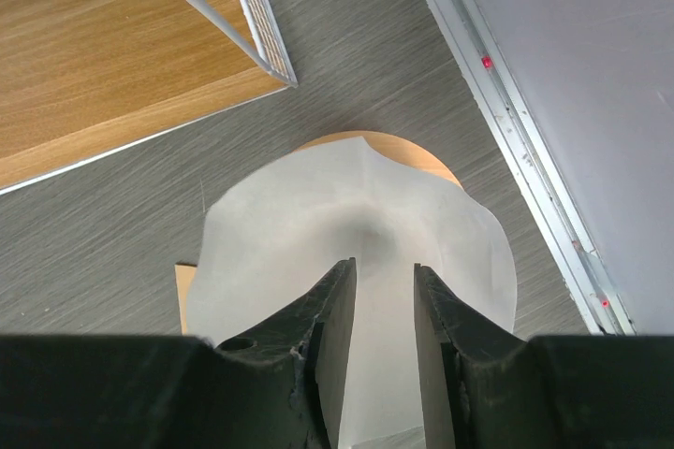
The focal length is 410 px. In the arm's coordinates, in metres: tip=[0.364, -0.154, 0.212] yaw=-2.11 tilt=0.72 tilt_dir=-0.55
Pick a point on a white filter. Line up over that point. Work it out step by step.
White filter: at (334, 205)
Where the gripper would land: (382, 266)
Error right in the image ≈ -0.017 m
Error up in the image ≈ 0.025 m
Image right, in the arm's axes = (cos(yaw), sin(yaw)) = (cos(-2.11), sin(-2.11)) = (-0.513, -0.858)
Image up, in the arm's axes = (-sin(yaw), cos(yaw)) = (0.858, -0.513)
Move = error right × image right + error up × image up = -0.017 × (-0.513, -0.858) + 0.025 × (0.858, -0.513) = (0.030, 0.002) m
Target = tip + move = (0.364, -0.154) + (0.030, 0.002) = (0.394, -0.152) m
Length of the move = √(0.030² + 0.002²) = 0.030 m
Lined up already (within 0.02 m)? 0.030 ≥ 0.02, so no
